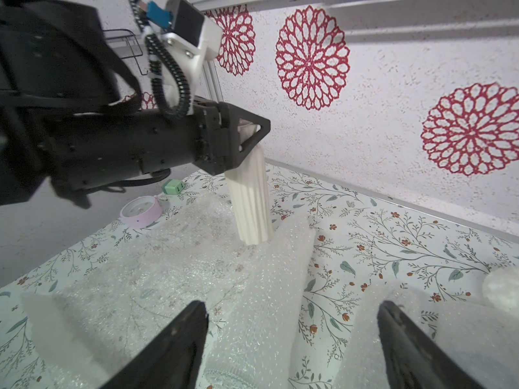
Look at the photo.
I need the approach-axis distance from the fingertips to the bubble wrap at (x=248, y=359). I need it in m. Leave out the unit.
0.076
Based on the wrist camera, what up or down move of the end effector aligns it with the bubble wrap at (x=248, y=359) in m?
down 0.179
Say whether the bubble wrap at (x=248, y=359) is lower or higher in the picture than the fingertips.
lower
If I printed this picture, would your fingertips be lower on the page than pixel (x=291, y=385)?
no
